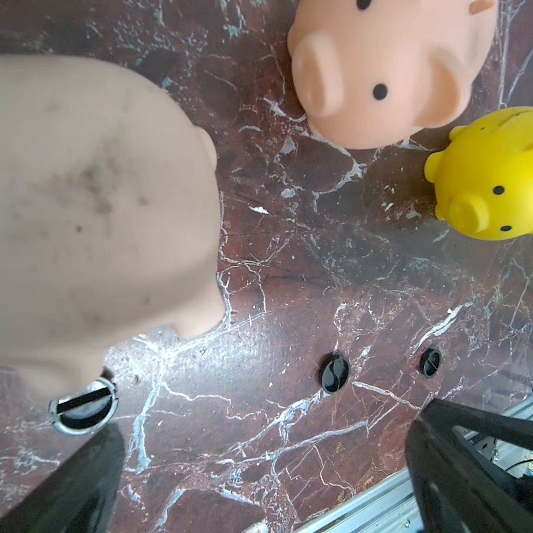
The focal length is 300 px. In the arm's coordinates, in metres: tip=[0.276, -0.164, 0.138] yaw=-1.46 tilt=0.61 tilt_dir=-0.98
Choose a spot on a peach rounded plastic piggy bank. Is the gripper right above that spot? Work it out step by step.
Peach rounded plastic piggy bank: at (390, 60)
Where the gripper would land: (165, 314)
Gap right in the image ~ 0.092 m
Gap up in the image ~ 0.131 m
Image right, in the arm's axes = (cos(yaw), sin(yaw)) = (cos(-1.46), sin(-1.46)) = (0.111, -0.994)
Image up, in the arm's axes = (-sin(yaw), cos(yaw)) = (0.994, 0.111)
Move = gap right * image right + gap up * image up = 0.092 * (0.111, -0.994) + 0.131 * (0.994, 0.111) = (0.140, -0.077) m
Target = tip + move = (0.276, -0.164) + (0.140, -0.077) = (0.416, -0.241) m
Length of the move = sqrt(0.140**2 + (-0.077)**2) = 0.160 m
Lined up (within 0.02 m)? 0.160 >= 0.02, so no
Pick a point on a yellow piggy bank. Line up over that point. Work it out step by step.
Yellow piggy bank: at (505, 171)
Where the gripper would land: (165, 314)
Gap right in the image ~ 0.253 m
Gap up in the image ~ 0.090 m
Image right, in the arm's axes = (cos(yaw), sin(yaw)) = (cos(-1.46), sin(-1.46)) = (0.111, -0.994)
Image up, in the arm's axes = (-sin(yaw), cos(yaw)) = (0.994, 0.111)
Move = gap right * image right + gap up * image up = 0.253 * (0.111, -0.994) + 0.090 * (0.994, 0.111) = (0.118, -0.241) m
Target = tip + move = (0.276, -0.164) + (0.118, -0.241) = (0.394, -0.405) m
Length of the move = sqrt(0.118**2 + (-0.241)**2) = 0.268 m
Lined up before moving (within 0.02 m)? 0.268 >= 0.02, so no
